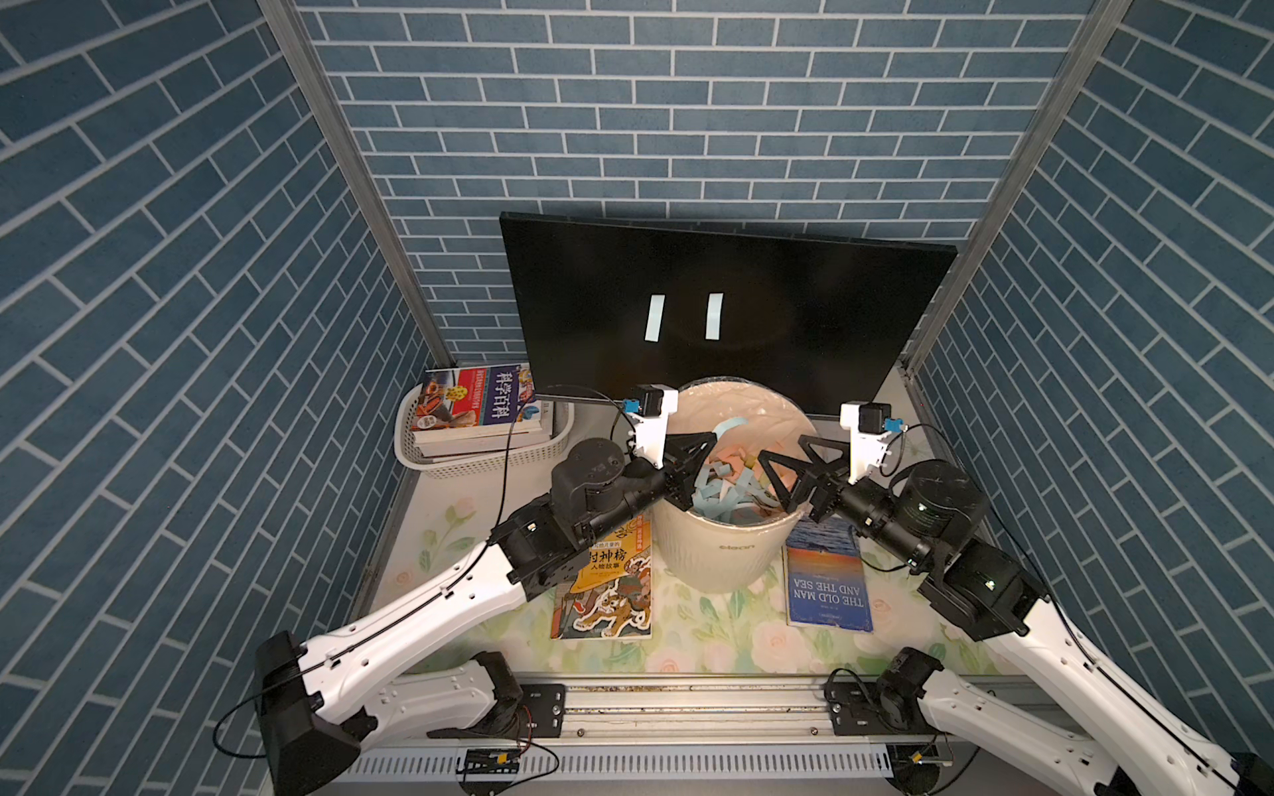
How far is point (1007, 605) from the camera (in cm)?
46.0
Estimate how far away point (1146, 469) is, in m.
0.665
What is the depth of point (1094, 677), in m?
0.431
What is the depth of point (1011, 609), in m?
0.458
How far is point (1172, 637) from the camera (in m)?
0.637
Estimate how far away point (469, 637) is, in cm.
82.2
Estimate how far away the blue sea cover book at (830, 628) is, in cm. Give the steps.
Endpoints: (786, 624), (873, 633)
Actual size ≈ 15.2 cm
Apparent size = sqrt((873 - 786)^2 + (633 - 624)^2) = 87 px
Focal length ≈ 490 px
Depth = focal length * actual size / apparent size = 490 * 15.2 / 87 = 85.6 cm
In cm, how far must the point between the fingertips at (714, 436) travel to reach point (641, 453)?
10.3
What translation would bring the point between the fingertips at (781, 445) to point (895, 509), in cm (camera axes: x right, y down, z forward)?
9.0, 5.7, -12.1
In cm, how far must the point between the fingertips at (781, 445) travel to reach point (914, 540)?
18.8
